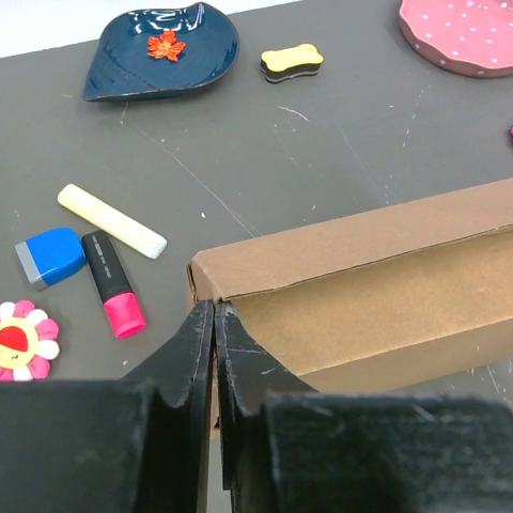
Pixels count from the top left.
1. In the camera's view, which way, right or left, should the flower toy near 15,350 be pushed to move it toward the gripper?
right
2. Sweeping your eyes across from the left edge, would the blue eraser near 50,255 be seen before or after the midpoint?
before
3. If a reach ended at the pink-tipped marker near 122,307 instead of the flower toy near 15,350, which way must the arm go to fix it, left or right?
left
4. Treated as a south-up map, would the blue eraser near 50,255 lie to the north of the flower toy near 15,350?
no
